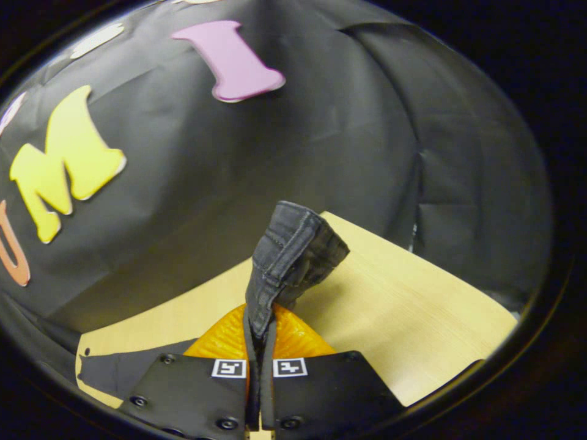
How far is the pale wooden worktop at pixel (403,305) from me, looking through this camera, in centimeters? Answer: approximately 21.7 centimeters
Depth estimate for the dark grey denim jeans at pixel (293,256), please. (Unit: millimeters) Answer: approximately 105 millimeters
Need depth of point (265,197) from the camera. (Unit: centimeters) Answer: approximately 46.6 centimeters
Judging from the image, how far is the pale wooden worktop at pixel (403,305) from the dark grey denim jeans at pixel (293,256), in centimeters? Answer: approximately 22.1 centimeters
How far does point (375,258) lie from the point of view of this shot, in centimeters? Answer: approximately 32.7 centimeters
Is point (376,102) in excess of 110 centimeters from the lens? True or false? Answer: false
